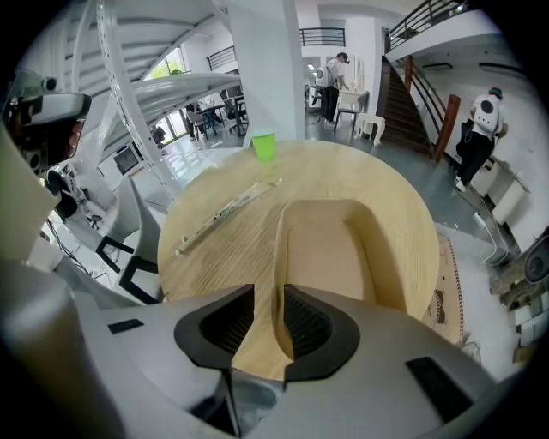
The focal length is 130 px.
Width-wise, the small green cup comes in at 5.9cm.
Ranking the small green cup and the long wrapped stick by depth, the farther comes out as the small green cup.
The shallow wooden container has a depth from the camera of 15.4cm.
